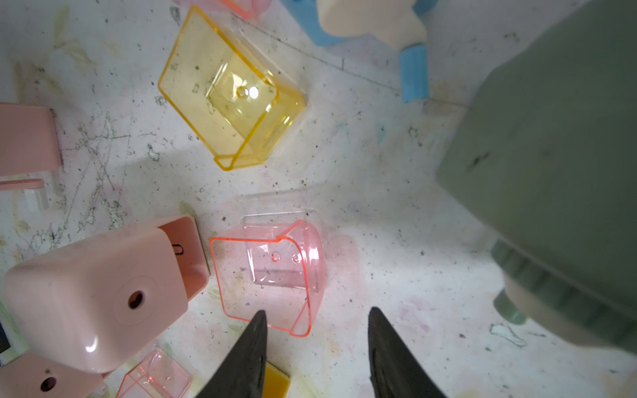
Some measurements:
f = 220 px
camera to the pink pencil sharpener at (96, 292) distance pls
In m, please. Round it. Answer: Approx. 0.10m
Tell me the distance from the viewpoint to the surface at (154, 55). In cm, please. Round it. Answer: Approx. 15cm
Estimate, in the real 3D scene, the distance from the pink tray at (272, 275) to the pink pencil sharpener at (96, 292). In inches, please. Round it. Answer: Approx. 4in
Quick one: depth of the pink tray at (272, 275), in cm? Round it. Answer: Approx. 16cm
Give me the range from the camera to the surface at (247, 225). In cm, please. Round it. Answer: Approx. 16cm
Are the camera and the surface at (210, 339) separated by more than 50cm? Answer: No
